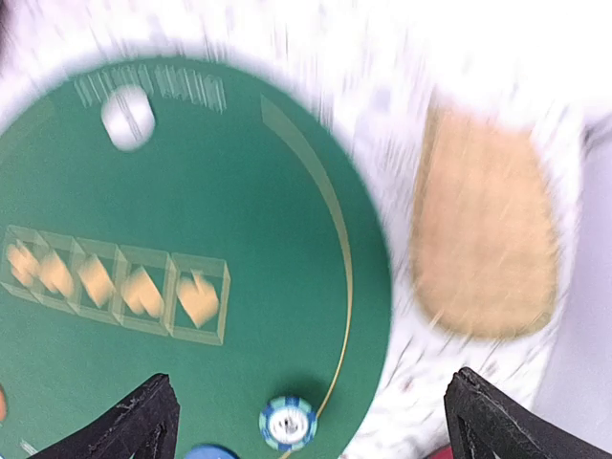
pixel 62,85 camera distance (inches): 10
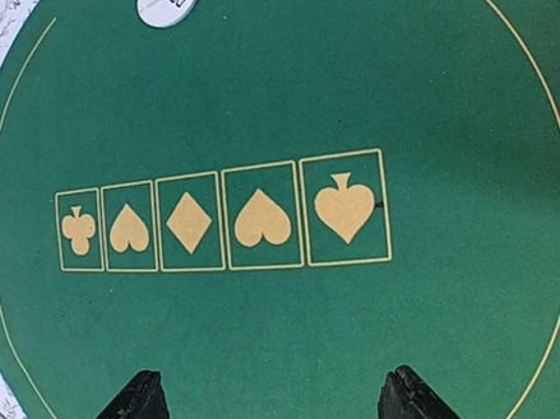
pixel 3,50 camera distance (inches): 12
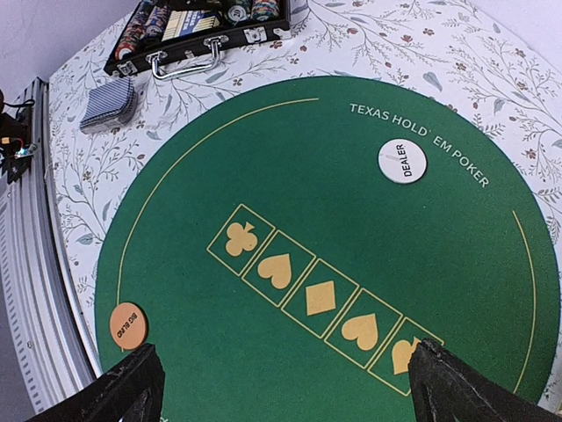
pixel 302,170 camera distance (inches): 11
